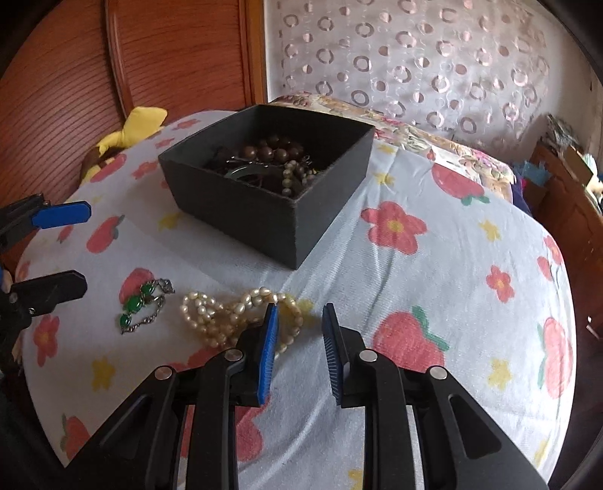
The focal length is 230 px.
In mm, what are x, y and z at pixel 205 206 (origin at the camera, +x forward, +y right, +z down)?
(153, -67, -34)

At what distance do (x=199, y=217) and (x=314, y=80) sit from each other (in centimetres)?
210.8

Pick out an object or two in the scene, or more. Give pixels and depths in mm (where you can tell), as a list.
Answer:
- yellow plush toy (132,124): 449 mm
- black open box (245,211): 129 mm
- wooden headboard (170,57)

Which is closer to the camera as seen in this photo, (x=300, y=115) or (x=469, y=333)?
(x=469, y=333)

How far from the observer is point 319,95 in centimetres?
112.7

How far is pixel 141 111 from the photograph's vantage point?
43.8 centimetres

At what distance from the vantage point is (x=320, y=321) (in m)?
0.128

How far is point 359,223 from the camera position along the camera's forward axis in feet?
0.575

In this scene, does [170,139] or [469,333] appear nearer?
[469,333]

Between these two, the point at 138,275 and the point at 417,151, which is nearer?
the point at 138,275

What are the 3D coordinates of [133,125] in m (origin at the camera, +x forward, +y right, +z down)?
(0.452, -0.472, -0.363)

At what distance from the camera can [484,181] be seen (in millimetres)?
723

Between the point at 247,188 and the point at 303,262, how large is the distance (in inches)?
2.49

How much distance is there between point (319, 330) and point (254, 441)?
7.2 cm

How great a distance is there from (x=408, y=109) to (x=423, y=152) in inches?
43.90

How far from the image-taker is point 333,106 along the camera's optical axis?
107.0 cm

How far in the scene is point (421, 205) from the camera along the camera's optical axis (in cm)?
19.1

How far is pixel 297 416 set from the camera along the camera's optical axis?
95 mm
